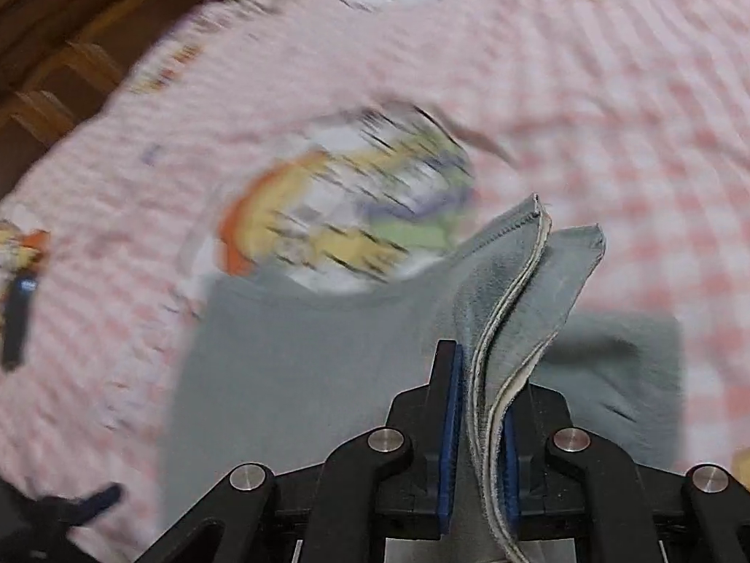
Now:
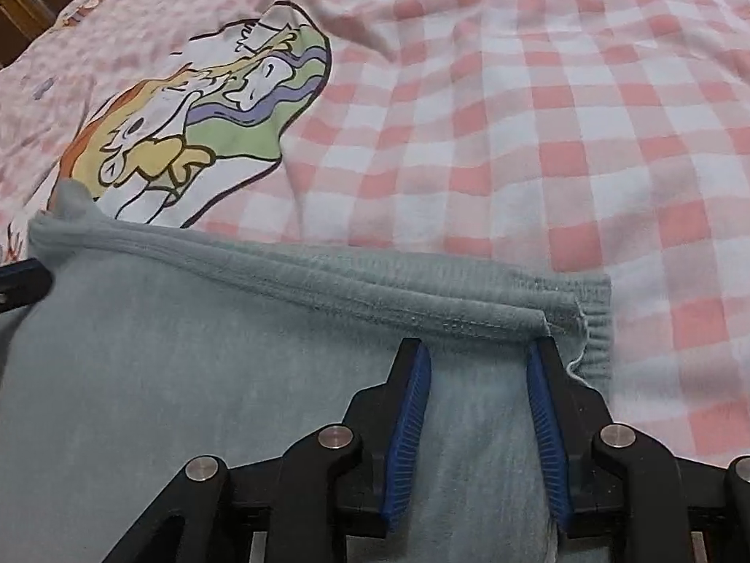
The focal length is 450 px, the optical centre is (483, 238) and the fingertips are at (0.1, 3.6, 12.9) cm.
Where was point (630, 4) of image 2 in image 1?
[681, 116]
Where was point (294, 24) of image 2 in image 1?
[419, 123]
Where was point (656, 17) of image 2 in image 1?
[700, 131]
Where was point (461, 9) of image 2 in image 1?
[562, 127]
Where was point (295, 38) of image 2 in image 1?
[429, 141]
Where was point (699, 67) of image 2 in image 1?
[728, 177]
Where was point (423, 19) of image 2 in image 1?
[533, 133]
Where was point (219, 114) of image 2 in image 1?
[389, 212]
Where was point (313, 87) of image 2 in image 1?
[464, 193]
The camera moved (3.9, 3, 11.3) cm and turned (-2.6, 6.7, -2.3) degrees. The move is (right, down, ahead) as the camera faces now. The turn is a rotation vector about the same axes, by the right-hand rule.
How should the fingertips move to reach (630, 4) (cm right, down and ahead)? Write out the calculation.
Same point in image 1: (681, 116)
Lens distortion: too large to triangulate
Estimated depth ≈ 23.1 cm
Right of the camera ≈ 8.7 cm
Down from the camera ≈ -13.9 cm
From the fingertips = (right, down, depth) − fingertips = (8.7, -13.9, 23.1) − (0.1, 3.6, 12.9) = (8.6, -17.5, 10.2) cm
Would closing now pinch that exact spot? no
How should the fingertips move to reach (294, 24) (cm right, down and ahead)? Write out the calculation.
Same point in image 1: (419, 123)
Lens distortion: too large to triangulate
Estimated depth ≈ 27.1 cm
Right of the camera ≈ -13.3 cm
Down from the camera ≈ -15.0 cm
From the fingertips = (right, down, depth) − fingertips = (-13.3, -15.0, 27.1) − (0.1, 3.6, 12.9) = (-13.4, -18.6, 14.2) cm
Would closing now pinch that exact spot? no
